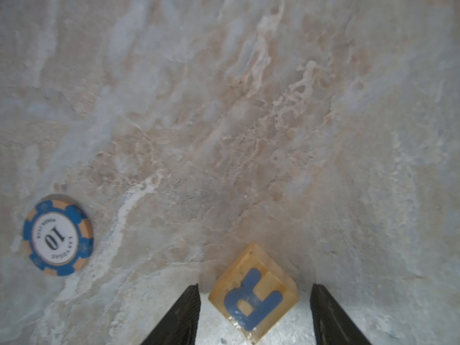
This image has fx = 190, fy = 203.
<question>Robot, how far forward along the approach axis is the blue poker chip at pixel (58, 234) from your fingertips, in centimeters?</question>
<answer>2.4 cm</answer>
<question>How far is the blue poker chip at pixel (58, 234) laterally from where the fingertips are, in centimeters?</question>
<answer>Left: 10.7 cm</answer>
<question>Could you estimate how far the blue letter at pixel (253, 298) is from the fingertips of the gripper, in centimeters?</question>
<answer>1.0 cm</answer>
